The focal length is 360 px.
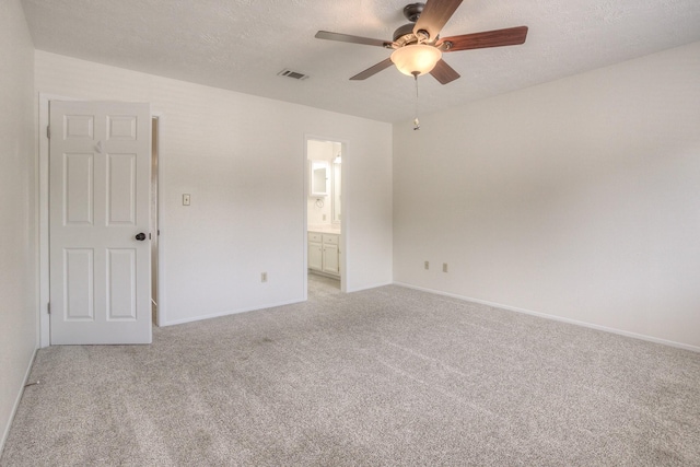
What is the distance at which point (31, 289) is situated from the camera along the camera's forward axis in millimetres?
2641

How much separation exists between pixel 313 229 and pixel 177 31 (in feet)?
13.6

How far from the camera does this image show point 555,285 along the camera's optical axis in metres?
3.74

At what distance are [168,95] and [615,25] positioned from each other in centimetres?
378

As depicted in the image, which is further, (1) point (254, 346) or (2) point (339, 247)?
(2) point (339, 247)

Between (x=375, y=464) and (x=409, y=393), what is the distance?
2.26 ft

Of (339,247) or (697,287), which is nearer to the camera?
(697,287)

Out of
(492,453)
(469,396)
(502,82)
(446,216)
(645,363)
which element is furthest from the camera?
(446,216)

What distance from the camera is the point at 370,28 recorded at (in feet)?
8.50

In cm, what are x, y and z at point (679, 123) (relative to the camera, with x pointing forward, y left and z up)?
(294, -270, 90)

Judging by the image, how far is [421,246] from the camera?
200 inches

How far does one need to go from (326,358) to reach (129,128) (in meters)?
2.49

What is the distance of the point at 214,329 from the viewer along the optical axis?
135 inches

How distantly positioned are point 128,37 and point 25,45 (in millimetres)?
648

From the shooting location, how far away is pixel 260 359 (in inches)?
108

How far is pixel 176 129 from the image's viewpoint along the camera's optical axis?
3.55 m

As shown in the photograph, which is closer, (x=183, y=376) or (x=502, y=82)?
(x=183, y=376)

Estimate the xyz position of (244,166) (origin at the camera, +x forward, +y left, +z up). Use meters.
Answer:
(4.01, 1.18, 0.74)

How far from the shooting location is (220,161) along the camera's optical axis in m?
3.83

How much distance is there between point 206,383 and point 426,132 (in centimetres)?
402

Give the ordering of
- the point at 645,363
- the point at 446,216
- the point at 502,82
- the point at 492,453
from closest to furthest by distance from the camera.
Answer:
the point at 492,453 → the point at 645,363 → the point at 502,82 → the point at 446,216

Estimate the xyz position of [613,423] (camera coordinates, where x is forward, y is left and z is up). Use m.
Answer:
(1.91, -1.40, -1.01)

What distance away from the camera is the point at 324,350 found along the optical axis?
292 cm
